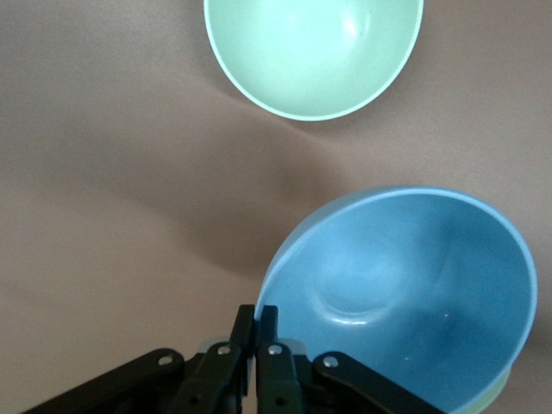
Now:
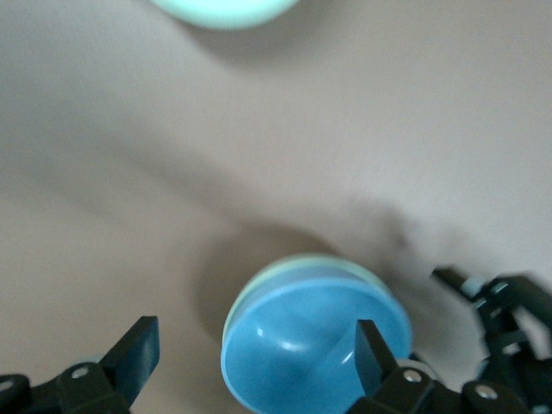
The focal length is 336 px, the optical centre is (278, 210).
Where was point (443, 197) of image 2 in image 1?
[531, 215]
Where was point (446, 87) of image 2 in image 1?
[525, 116]
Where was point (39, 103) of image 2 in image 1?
[165, 195]
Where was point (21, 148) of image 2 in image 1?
[156, 232]
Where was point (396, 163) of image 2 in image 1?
[481, 193]
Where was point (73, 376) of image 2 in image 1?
on the gripper
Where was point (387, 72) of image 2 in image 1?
[465, 114]
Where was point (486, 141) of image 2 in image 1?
out of view
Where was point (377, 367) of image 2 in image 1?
on the gripper
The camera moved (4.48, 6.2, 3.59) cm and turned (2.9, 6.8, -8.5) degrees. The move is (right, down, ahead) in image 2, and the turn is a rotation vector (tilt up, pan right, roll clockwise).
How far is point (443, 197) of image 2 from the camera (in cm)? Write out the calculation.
In image 1: (531, 215)
Lens distortion: small
Without the rotation = (531, 215) rotated by (-2.9, -6.8, 8.5) degrees = (470, 263)
Disparity in y = 263 − 197 = 66 px
Pixels from centre = 263 − 210 = 53 px
Depth = (focal length × move down − pixels from centre × move ahead) / disparity = (336 × 6.2 − 53 × 3.59) / 66 = (2083.2 − 190.27) / 66 = 1892.93 / 66 = 28.7 cm
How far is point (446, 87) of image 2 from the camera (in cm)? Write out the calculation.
In image 1: (525, 116)
Lens distortion: small
Without the rotation = (525, 116) rotated by (-2.9, -6.8, 8.5) degrees = (475, 172)
Disparity in y = 172 − 87 = 85 px
Pixels from centre = 172 − 210 = -38 px
Depth = (focal length × move down − pixels from centre × move ahead) / disparity = (336 × 6.2 − (-38) × 3.59) / 85 = (2083.2 − (-136.42)) / 85 = 2219.62 / 85 = 26.1 cm
